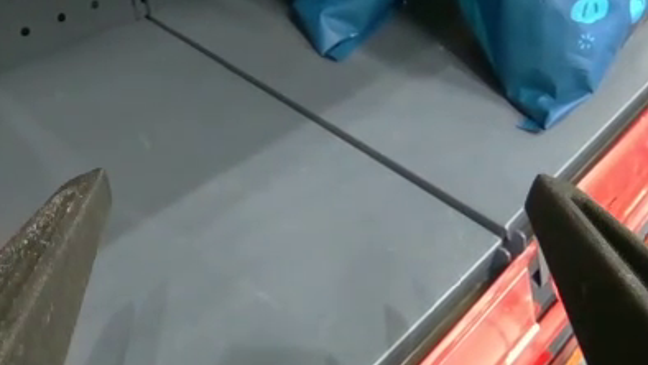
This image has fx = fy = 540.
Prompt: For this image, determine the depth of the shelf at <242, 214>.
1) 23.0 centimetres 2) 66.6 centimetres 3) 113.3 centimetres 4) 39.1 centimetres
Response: 1

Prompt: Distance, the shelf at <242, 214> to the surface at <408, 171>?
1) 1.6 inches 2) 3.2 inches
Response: 2

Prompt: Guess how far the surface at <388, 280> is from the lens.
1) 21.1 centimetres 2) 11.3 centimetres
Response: 1

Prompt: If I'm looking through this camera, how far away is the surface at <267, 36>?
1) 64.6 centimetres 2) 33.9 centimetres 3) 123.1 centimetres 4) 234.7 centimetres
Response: 2

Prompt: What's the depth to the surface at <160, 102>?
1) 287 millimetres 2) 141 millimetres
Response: 1

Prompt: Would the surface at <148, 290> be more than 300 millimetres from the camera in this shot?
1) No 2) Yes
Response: 1

